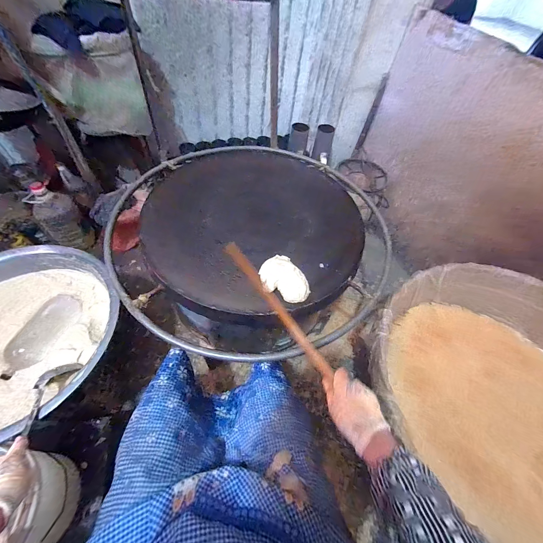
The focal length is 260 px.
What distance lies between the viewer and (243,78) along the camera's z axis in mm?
1388

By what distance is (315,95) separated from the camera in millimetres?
1441

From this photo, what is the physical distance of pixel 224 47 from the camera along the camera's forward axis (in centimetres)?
125.2

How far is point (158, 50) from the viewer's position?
1160 mm

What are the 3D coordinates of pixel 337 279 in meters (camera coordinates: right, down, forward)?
(0.169, 0.020, 0.652)

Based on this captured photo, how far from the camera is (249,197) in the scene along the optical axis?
776 mm

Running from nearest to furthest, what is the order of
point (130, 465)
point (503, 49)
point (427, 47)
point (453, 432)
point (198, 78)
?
point (130, 465) < point (453, 432) < point (503, 49) < point (427, 47) < point (198, 78)

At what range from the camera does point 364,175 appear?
4.188 feet

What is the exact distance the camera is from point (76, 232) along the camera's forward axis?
1204 millimetres

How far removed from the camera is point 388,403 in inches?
22.25

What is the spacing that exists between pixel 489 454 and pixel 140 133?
5.491 ft

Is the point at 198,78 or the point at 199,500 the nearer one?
the point at 199,500

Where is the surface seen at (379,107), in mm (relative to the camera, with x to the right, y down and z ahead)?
(531, -809, 1262)

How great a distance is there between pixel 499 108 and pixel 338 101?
66.0 centimetres

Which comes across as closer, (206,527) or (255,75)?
(206,527)

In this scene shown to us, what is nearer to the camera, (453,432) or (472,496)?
(472,496)

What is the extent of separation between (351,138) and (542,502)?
1.482m

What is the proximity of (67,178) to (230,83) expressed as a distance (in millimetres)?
943

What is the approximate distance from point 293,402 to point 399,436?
0.764ft

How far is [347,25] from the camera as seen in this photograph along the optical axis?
43.43 inches

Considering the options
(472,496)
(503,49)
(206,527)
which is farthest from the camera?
(503,49)

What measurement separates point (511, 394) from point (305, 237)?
75.9 cm

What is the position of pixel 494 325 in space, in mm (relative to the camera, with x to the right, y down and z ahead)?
(754, 181, 867)
